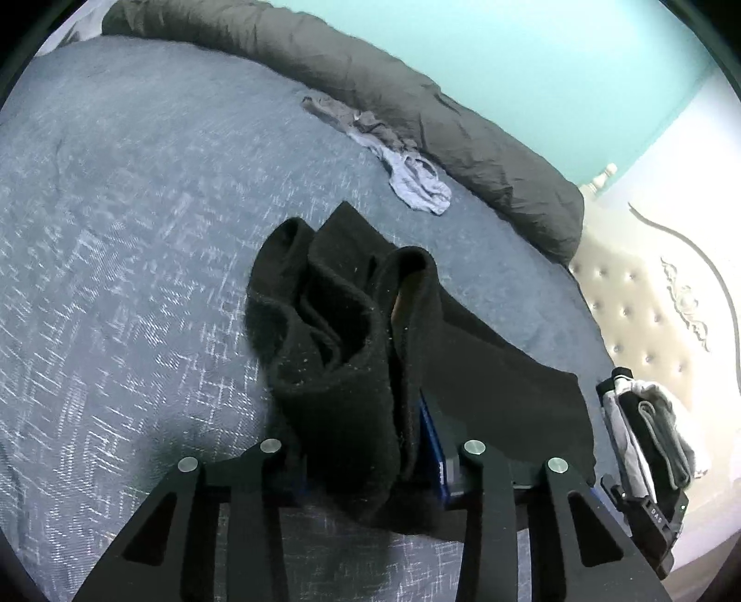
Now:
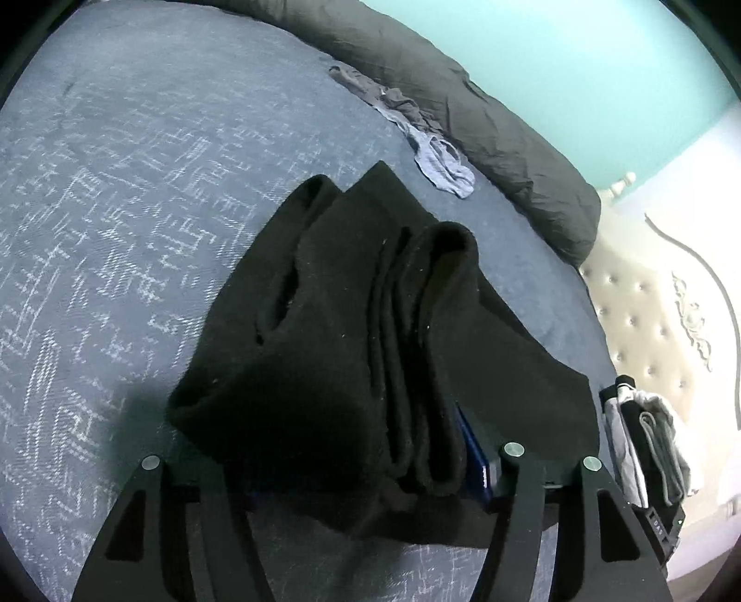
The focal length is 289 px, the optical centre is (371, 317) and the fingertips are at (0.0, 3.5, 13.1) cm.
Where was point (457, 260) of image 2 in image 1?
[418, 280]
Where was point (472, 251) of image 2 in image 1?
[431, 271]
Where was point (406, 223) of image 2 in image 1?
[372, 252]
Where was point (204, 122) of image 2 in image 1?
[186, 177]
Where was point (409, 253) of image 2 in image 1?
[377, 277]
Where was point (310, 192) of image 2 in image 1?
[288, 234]
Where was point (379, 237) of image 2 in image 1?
[351, 266]
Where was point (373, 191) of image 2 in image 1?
[343, 224]
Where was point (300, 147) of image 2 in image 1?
[274, 191]
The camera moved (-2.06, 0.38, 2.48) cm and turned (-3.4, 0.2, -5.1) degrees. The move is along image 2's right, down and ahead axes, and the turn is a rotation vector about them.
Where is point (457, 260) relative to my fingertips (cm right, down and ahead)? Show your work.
Match in image 1: (418, 280)
Lens distortion: too large to triangulate
Estimated depth ≈ 13.7 cm
Right of the camera ≈ 4.3 cm
Down from the camera ≈ -2.9 cm
From the fingertips = (right, down, depth) − fingertips = (4.3, -2.9, 13.7) − (0.0, 3.5, 13.1) = (4.3, -6.4, 0.6) cm
Between the fingers? no
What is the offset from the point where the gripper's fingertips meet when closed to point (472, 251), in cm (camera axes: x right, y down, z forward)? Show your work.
Match in image 1: (431, 271)
Lens distortion: too large to triangulate
Estimated depth ≈ 13.6 cm
Right of the camera ≈ 5.0 cm
Down from the camera ≈ -3.3 cm
From the fingertips = (right, down, depth) − fingertips = (5.0, -3.3, 13.6) − (0.0, 3.5, 13.1) = (5.0, -6.8, 0.5) cm
Between the fingers? no
